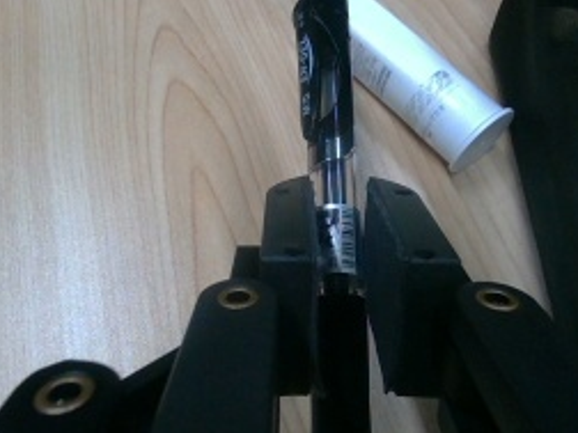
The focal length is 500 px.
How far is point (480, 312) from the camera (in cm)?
6.8
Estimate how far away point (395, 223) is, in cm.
8.5
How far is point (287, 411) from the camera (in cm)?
12.1
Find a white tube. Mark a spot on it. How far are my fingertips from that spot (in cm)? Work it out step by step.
Where the fingertips would meet: at (327, 227), depth ≈ 11.2 cm
White tube: at (459, 120), depth ≈ 15.5 cm
Forward = object depth − fingertip depth = 15.5 − 11.2 = 4.3 cm
Right of the fingertips ≈ 4.5 cm
Down from the fingertips ≈ -3.1 cm
Total distance = √(forward² + right² + down²) = √(4.3² + 4.5² + (-3.1)²) = 7.0 cm
